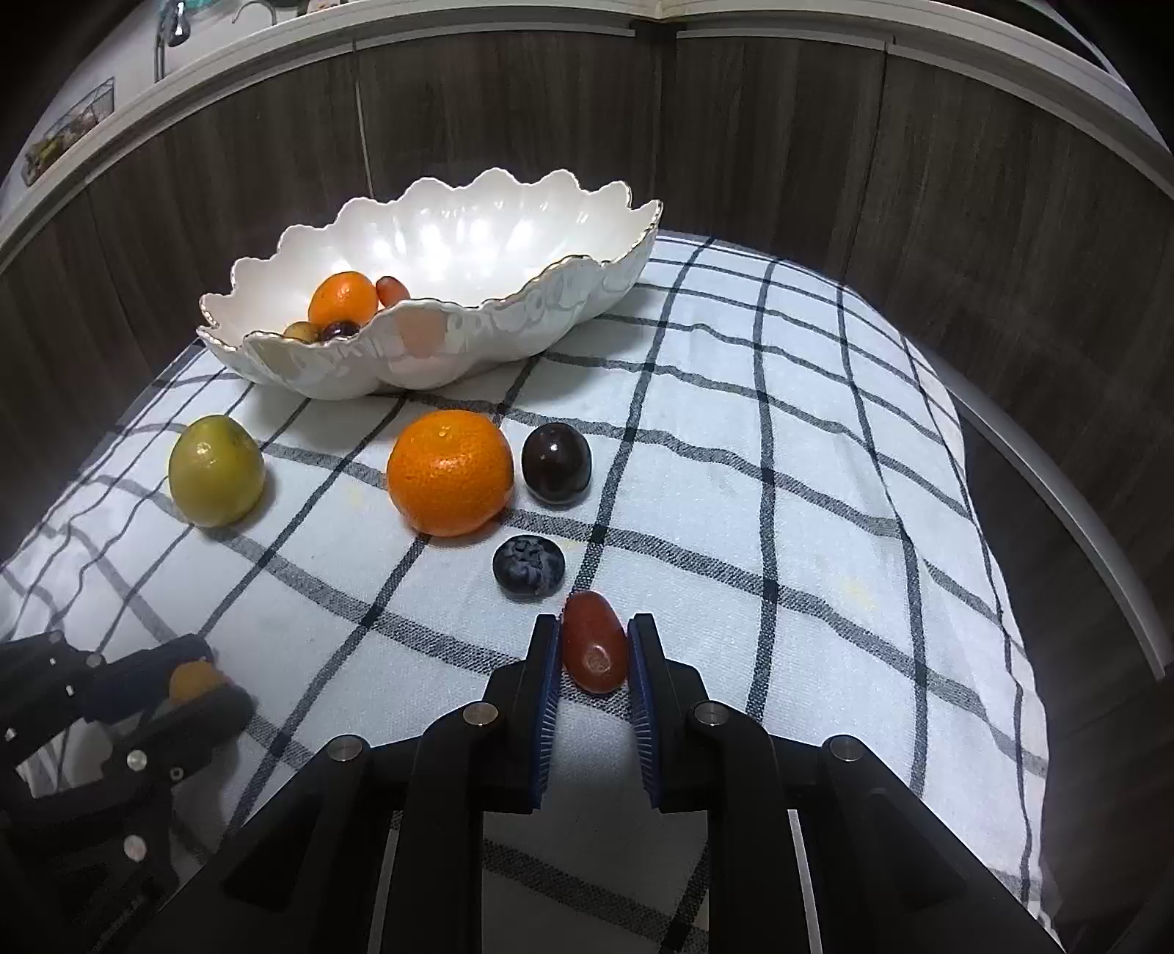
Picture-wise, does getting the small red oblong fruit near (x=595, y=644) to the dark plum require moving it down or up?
up

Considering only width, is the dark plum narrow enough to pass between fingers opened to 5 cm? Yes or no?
yes

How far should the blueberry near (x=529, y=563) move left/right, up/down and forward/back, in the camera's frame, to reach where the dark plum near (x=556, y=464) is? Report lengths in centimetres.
right: 0.7 cm, up: 3.1 cm, forward: 1.9 cm

